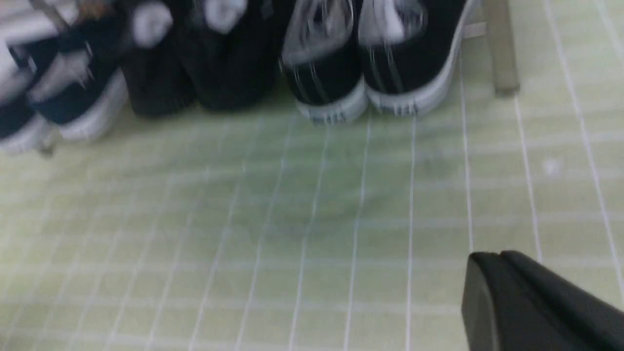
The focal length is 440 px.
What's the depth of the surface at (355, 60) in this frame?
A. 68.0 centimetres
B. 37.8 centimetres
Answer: B
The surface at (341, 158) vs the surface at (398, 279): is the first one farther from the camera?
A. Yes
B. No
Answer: A
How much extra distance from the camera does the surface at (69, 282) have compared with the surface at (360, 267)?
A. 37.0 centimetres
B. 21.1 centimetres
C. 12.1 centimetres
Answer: C
